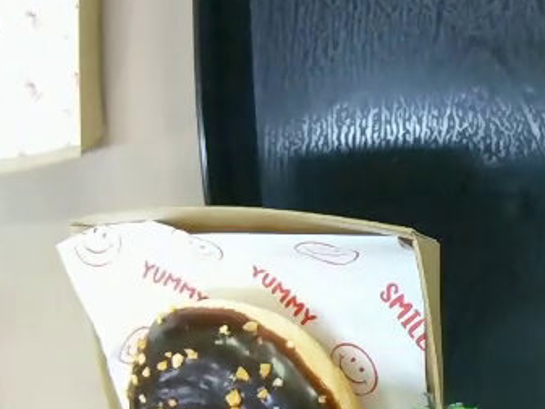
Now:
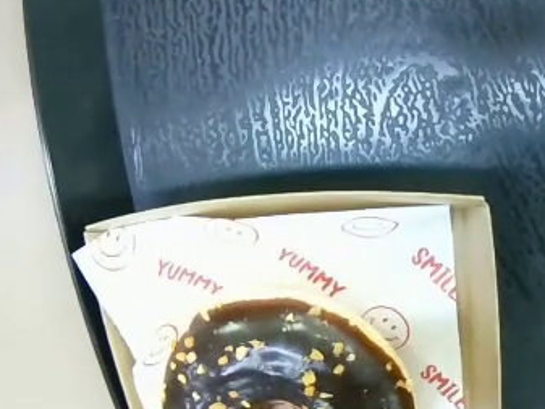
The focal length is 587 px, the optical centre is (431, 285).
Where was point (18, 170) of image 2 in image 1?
[157, 195]
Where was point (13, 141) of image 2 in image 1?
[155, 171]
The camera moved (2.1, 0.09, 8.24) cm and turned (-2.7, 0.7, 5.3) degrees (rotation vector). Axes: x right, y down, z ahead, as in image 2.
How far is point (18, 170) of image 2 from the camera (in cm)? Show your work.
Match in image 1: (157, 195)
Lens distortion: too large to triangulate
Depth ~ 20.4 cm
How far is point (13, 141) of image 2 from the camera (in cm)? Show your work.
Match in image 1: (155, 171)
Lens distortion: too large to triangulate
Depth ~ 20.0 cm
